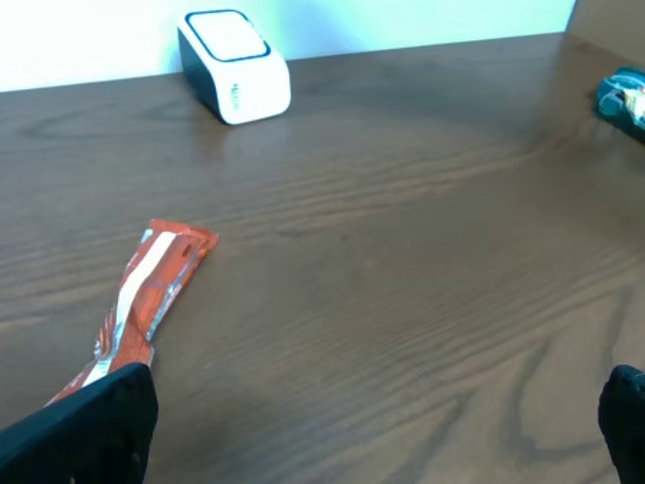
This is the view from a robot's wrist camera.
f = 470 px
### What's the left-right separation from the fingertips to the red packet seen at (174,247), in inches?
6.0 left

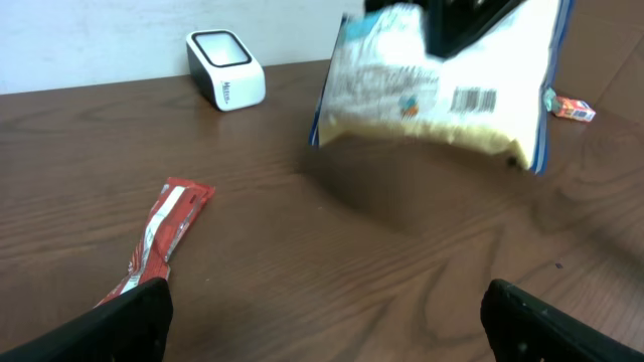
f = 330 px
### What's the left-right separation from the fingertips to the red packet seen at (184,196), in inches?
6.0 left

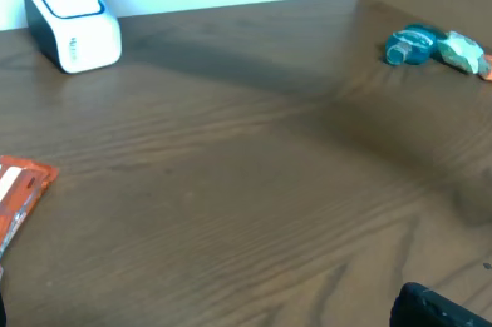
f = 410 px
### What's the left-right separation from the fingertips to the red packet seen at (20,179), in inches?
6.0 left

